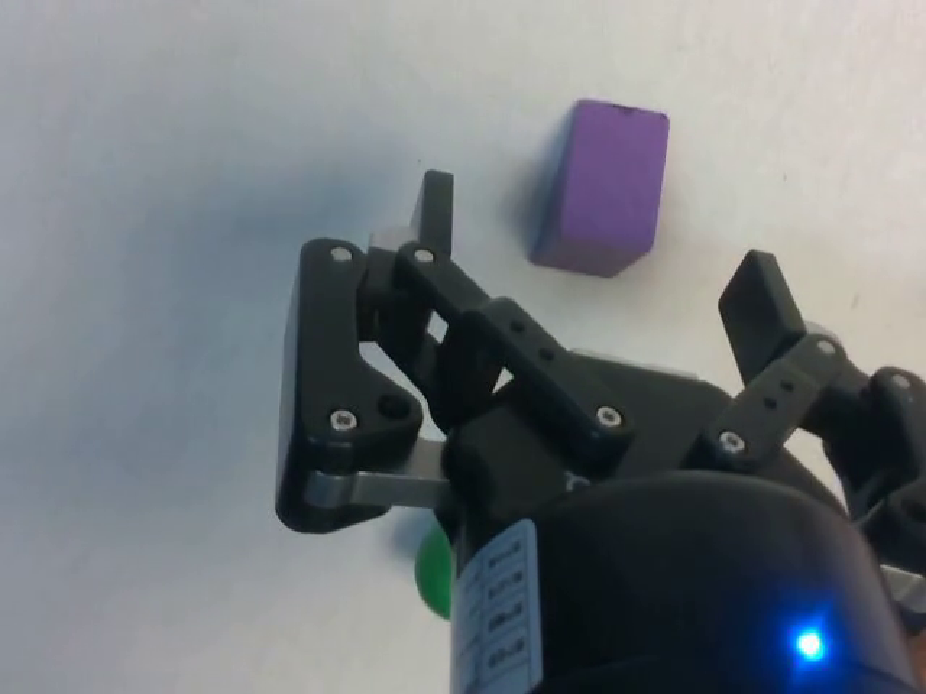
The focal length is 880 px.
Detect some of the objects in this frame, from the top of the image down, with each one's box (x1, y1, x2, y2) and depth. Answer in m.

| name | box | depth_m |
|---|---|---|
| purple block | [531, 100, 670, 276] | 0.258 |
| green ball | [415, 525, 454, 619] | 0.355 |

